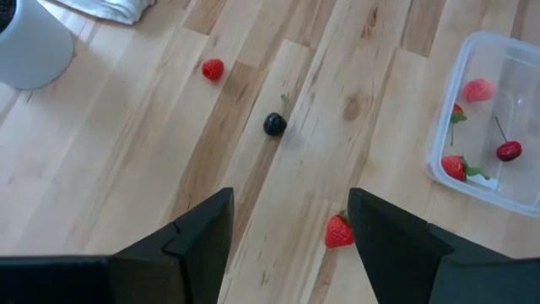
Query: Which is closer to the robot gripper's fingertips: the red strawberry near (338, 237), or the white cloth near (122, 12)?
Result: red strawberry
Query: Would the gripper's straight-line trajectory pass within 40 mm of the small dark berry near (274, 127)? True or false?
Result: true
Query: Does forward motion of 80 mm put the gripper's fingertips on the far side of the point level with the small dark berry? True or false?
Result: false
